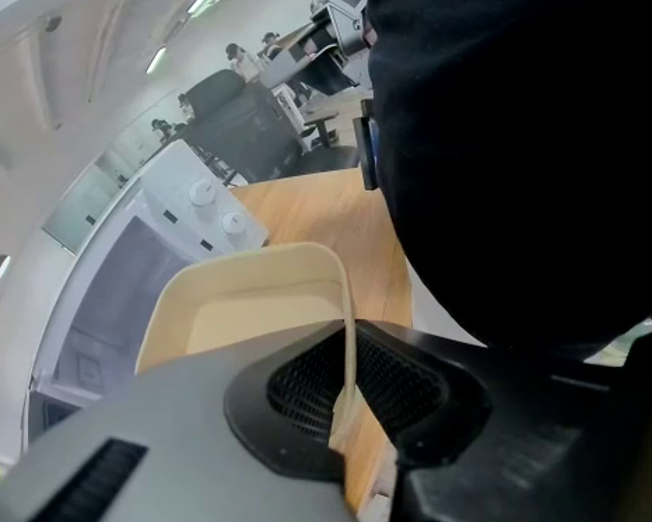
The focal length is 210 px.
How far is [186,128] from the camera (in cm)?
80.6

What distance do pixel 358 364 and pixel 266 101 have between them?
4.504 ft

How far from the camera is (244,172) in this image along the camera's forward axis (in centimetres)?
104.1

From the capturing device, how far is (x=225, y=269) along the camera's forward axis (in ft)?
0.53

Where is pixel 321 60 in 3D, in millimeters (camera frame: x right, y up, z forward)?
(-12, 227, 175)

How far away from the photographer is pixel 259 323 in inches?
6.35

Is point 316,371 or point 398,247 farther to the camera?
point 398,247

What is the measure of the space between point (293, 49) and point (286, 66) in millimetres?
20

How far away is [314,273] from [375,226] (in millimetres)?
214

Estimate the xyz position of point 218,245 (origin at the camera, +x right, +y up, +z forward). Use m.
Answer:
(-0.186, 0.022, 0.352)

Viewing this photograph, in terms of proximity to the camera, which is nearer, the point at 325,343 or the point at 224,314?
the point at 325,343

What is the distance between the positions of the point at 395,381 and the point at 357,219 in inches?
12.06

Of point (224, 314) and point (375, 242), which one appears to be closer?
point (224, 314)

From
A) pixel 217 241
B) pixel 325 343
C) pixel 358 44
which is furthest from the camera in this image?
pixel 217 241

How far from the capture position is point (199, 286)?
17.0 centimetres

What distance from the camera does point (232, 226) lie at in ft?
1.13

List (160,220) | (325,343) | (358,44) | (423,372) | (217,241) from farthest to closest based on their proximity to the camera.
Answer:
(217,241) → (160,220) → (358,44) → (325,343) → (423,372)

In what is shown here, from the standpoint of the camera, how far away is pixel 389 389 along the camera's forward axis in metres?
0.09

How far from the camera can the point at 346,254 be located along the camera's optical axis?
0.34 meters

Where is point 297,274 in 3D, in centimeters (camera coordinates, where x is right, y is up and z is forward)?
(-2.1, -1.0, 15.5)

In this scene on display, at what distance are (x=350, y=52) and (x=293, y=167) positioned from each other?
3.976ft

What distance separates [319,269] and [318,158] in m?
1.20

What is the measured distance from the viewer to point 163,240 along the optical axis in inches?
11.71
